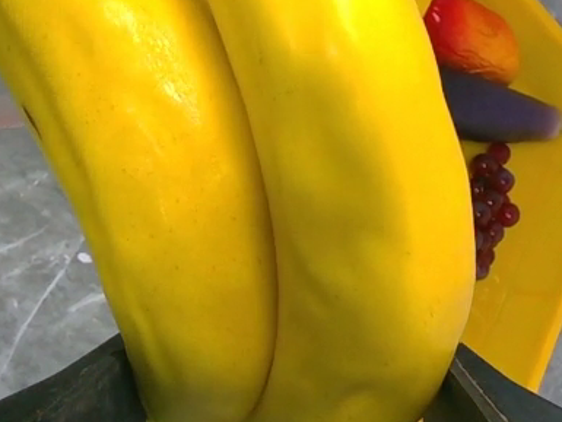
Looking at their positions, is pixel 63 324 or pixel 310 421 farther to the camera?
pixel 63 324

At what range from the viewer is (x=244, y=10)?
9.7cm

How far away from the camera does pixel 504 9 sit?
1.626 ft

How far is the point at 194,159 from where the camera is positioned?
0.104 meters

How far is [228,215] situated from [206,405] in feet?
0.130

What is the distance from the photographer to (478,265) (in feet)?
1.541

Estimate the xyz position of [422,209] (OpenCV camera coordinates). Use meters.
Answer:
(0.023, 0.000, 0.103)

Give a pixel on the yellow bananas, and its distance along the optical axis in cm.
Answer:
(267, 162), 10.5 cm

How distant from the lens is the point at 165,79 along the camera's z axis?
100mm

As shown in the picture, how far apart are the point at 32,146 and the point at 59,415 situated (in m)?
0.316

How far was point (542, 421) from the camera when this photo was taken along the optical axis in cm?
8.4

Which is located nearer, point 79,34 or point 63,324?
point 79,34

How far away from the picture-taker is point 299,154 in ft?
0.331

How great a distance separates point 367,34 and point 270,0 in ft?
0.049

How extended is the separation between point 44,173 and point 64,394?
1.002 ft

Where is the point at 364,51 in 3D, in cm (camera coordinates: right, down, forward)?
(1.3, -2.4, 9.6)

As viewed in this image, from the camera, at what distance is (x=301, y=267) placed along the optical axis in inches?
4.21
